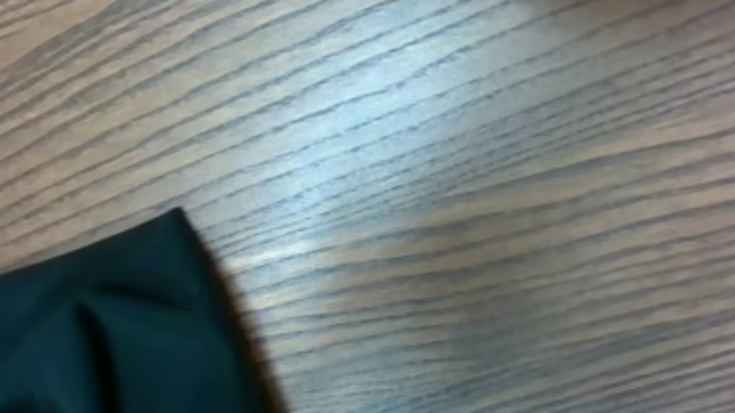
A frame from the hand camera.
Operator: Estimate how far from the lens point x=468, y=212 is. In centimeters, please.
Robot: Roughly 25.5 centimeters.
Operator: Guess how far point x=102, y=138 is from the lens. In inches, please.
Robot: Somewhere near 10.4 inches.
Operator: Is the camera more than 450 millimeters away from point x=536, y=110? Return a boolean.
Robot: False
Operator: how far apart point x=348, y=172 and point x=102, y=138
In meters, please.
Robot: Straight line: 0.104 meters.
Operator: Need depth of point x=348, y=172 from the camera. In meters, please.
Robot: Its depth is about 0.257 meters.
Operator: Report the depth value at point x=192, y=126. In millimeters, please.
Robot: It's about 260 millimeters away.
